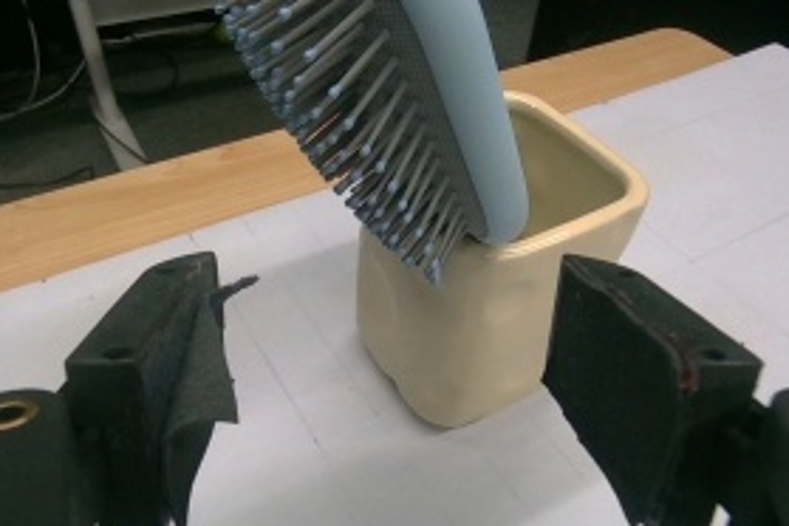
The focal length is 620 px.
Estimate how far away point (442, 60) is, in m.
0.116
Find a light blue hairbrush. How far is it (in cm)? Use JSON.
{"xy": [400, 108], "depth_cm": 12.8}
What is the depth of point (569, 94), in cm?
49.5
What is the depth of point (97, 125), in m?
1.597
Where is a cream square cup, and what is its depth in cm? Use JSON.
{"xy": [493, 304], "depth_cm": 20.1}
